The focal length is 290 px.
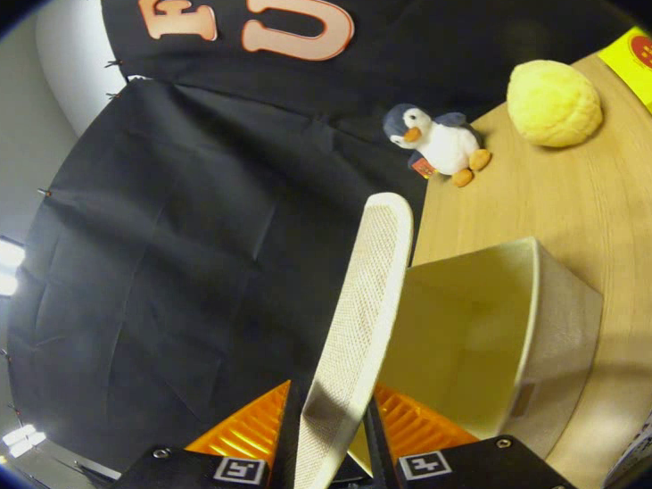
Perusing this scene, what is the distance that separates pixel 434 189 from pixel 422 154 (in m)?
0.150

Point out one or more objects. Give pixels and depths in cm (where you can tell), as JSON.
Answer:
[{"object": "open storage box", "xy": [528, 330]}, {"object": "yellow round toy", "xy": [555, 103]}, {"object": "plush penguin", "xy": [442, 143], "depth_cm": 50.9}]

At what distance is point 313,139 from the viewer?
3.030 feet

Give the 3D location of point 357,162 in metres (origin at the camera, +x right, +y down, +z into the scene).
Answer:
(0.104, -0.314, 0.942)

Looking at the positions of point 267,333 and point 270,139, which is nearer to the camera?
point 267,333

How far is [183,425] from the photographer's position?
0.556 metres

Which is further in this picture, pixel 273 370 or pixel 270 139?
pixel 270 139

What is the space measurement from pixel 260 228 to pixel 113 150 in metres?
0.585

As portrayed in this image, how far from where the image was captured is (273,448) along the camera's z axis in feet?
0.245

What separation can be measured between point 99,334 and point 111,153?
2.044 ft

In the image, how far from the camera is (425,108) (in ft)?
2.428

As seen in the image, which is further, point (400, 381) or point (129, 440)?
point (129, 440)

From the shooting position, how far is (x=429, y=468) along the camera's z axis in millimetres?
54

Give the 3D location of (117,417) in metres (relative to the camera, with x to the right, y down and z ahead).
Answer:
(-0.563, 0.514, 0.493)

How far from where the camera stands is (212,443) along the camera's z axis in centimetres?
7.3

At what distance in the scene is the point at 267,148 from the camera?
903mm

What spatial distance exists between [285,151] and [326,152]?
0.433 feet

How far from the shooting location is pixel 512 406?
0.127 m
